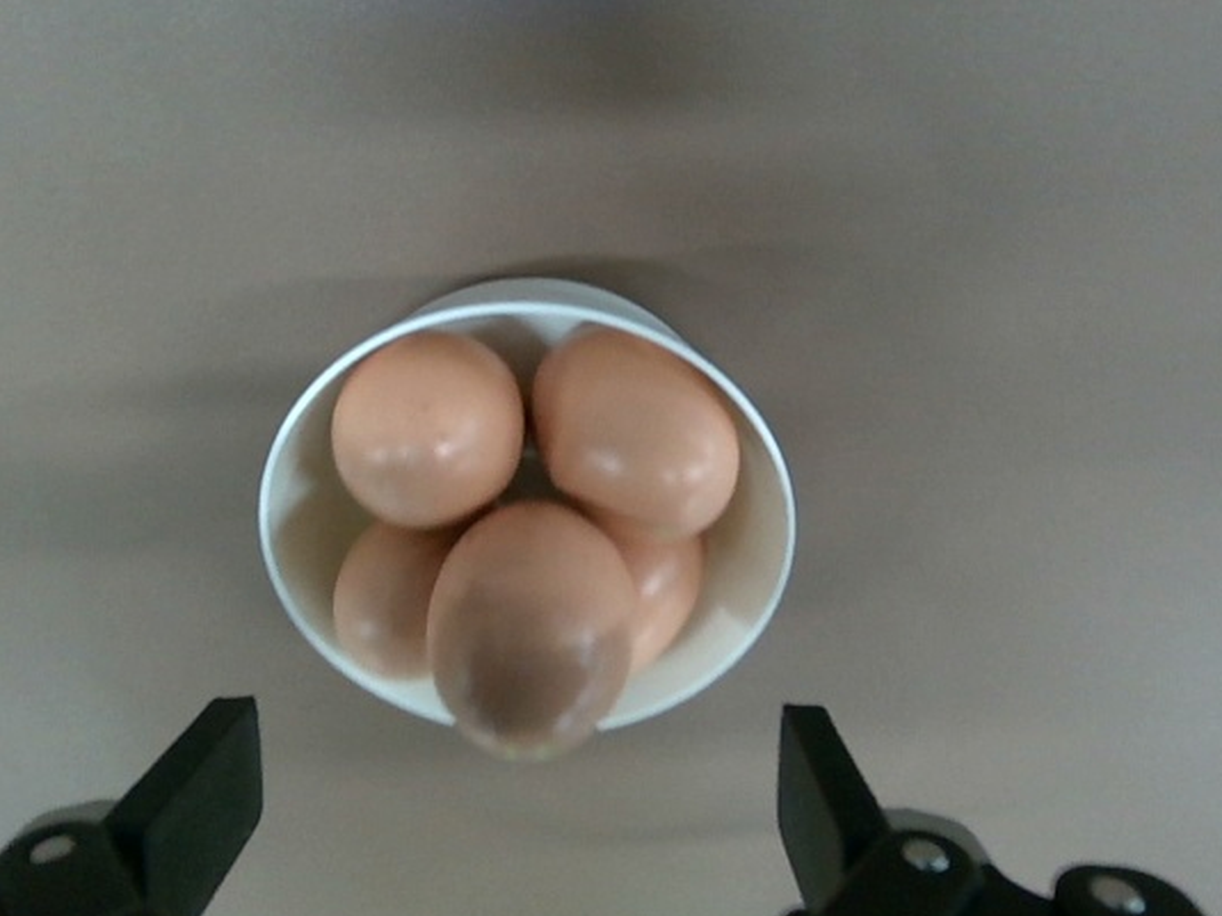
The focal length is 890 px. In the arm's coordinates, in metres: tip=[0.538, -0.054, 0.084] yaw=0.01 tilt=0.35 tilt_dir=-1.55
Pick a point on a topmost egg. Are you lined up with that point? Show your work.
Topmost egg: at (526, 624)
Spot straight below the gripper: (530, 662)
Gap right in the image ≈ -0.001 m
Gap up in the image ≈ 0.005 m
Image right, in the arm's axes = (cos(yaw), sin(yaw)) = (cos(0.01), sin(0.01)) = (1.000, 0.010)
Image up, in the arm's axes = (-sin(yaw), cos(yaw)) = (-0.010, 1.000)
Move = gap right · image right + gap up · image up = -0.001 · (1.000, 0.010) + 0.005 · (-0.010, 1.000) = (-0.001, 0.005) m
Goal = tip + move = (0.538, -0.054) + (-0.001, 0.005) = (0.537, -0.049) m
Distance to move = √((-0.001)² + 0.005²) = 0.005 m
Lined up (within 0.02 m)? 0.005 < 0.02, so yes
